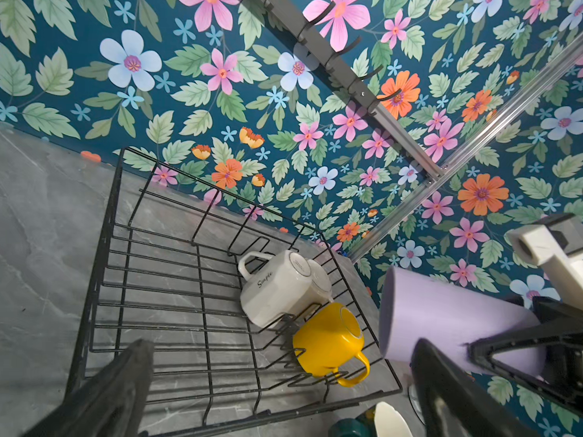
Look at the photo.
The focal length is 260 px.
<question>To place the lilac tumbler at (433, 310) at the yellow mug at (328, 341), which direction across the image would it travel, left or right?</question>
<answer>Left.</answer>
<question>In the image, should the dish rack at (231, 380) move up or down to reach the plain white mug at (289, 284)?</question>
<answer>Up.</answer>
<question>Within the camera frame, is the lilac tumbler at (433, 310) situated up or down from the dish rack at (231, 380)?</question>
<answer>Up.</answer>
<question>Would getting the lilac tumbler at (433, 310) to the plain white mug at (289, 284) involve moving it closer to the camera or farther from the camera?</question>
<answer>Farther.</answer>
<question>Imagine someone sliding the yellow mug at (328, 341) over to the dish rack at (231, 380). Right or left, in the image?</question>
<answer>Left.</answer>
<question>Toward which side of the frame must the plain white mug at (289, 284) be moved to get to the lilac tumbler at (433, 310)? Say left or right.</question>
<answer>Right.</answer>
